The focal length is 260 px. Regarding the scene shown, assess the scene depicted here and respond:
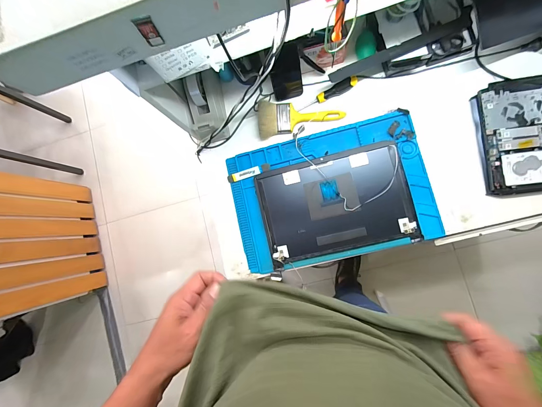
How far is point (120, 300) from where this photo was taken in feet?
5.134

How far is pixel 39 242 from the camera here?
51.13 inches

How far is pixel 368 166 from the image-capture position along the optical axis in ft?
2.123

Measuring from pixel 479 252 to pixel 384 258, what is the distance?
1.474 feet

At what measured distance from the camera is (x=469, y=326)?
318 millimetres

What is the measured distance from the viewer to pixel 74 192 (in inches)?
58.90

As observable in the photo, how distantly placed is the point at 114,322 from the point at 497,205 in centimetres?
188.9

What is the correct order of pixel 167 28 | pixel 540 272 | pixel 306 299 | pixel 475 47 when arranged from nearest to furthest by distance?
pixel 167 28 < pixel 306 299 < pixel 475 47 < pixel 540 272

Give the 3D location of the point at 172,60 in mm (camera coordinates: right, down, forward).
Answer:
(-154, -224, 410)

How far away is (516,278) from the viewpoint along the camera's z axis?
4.200 feet

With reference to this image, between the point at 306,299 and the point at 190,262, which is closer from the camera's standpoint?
the point at 306,299

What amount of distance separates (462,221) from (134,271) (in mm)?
1665

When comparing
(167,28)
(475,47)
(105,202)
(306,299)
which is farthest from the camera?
(105,202)

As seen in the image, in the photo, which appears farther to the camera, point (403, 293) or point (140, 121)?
point (140, 121)

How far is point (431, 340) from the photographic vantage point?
13.18 inches

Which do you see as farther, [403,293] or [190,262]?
[190,262]

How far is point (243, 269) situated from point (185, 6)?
57.9cm

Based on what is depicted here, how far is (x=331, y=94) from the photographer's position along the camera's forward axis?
0.667 metres

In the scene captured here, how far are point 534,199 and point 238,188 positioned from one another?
69.4cm

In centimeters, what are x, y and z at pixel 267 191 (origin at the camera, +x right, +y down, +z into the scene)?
(-1.0, -3.1, 67.7)

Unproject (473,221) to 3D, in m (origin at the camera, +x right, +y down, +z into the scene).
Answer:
(0.476, 0.041, 0.615)

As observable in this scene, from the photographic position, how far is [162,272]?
5.344 feet

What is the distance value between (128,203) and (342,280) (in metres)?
1.342
